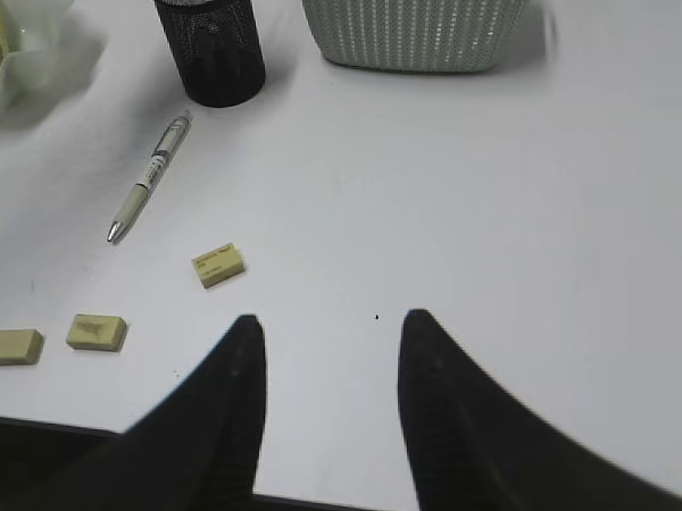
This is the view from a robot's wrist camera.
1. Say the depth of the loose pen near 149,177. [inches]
17.2 inches.
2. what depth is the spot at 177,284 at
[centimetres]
38.9 centimetres.
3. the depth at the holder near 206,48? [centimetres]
44.7 centimetres.
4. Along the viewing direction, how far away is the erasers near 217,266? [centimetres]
38.3 centimetres.
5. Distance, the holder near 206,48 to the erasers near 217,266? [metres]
0.187 metres.
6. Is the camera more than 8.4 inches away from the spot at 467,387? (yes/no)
No.
